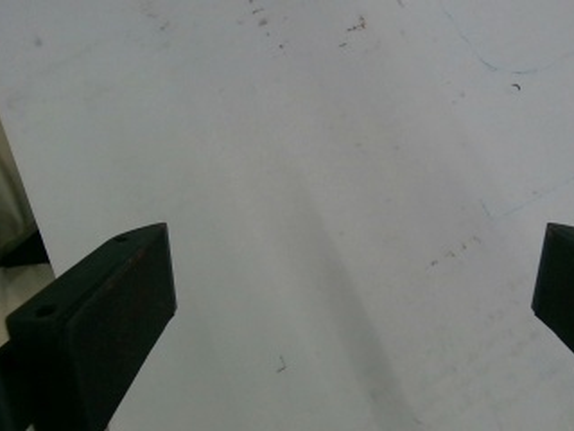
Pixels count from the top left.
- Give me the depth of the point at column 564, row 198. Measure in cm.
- Roughly 22.1 centimetres.
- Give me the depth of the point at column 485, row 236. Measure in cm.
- Roughly 22.0 centimetres.
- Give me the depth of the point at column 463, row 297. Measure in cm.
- Roughly 21.4 centimetres.
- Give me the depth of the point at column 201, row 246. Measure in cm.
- Roughly 23.4 centimetres.
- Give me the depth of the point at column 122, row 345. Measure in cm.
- Roughly 7.5 centimetres.
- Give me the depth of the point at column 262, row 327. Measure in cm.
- Roughly 22.0 centimetres.
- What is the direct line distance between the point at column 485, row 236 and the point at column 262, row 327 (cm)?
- roughly 13.9 centimetres
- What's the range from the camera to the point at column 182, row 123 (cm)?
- The depth is 25.4 centimetres.
